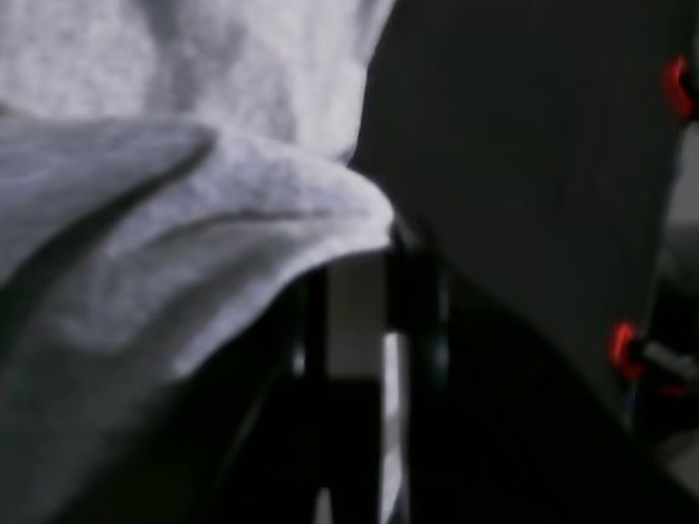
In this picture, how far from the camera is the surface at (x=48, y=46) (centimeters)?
Looks like 21.1 cm.

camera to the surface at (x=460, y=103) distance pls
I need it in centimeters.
Approximately 38.6 cm.

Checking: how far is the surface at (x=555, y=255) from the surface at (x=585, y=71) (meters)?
Just about 0.131 m.

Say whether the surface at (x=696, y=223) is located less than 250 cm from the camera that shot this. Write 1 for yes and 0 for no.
1

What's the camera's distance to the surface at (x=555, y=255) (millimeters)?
Around 469 mm.

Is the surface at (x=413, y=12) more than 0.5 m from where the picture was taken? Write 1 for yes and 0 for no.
0

